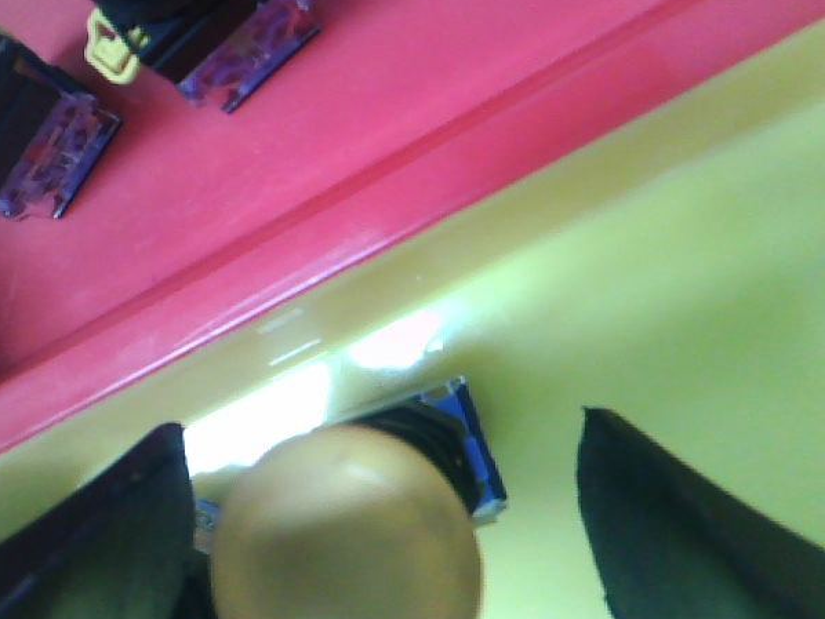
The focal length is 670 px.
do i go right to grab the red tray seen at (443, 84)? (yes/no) yes
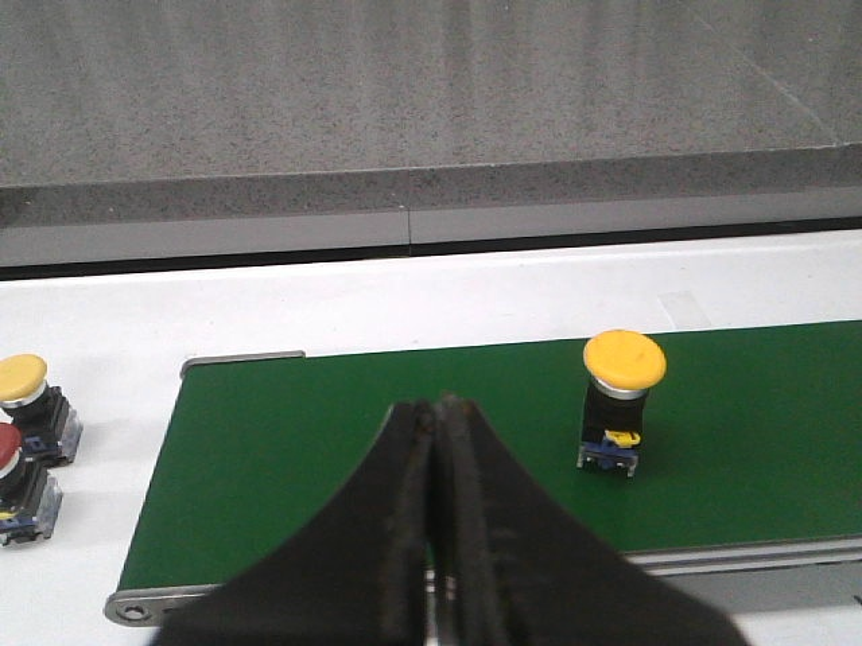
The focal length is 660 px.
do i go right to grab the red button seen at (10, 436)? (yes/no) no
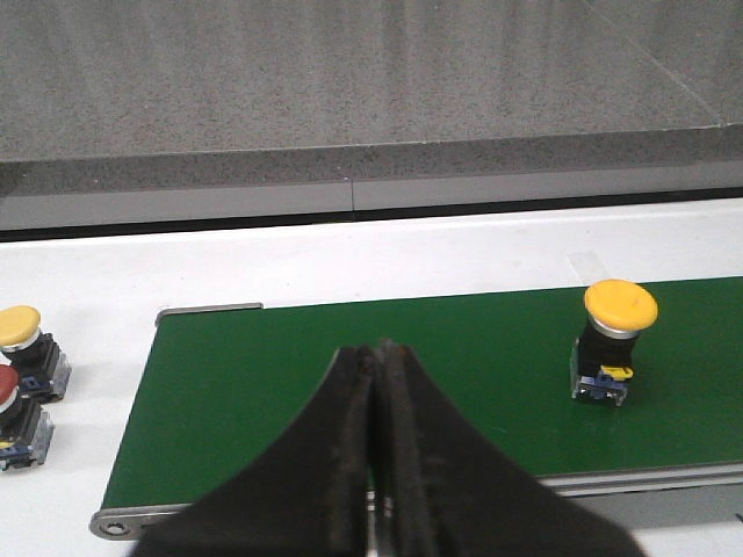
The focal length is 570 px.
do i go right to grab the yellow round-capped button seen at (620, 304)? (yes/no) yes
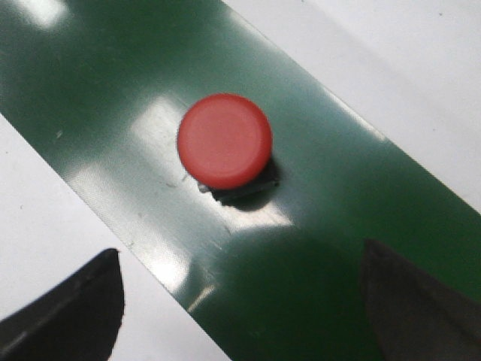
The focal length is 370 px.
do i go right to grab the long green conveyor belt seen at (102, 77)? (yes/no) no
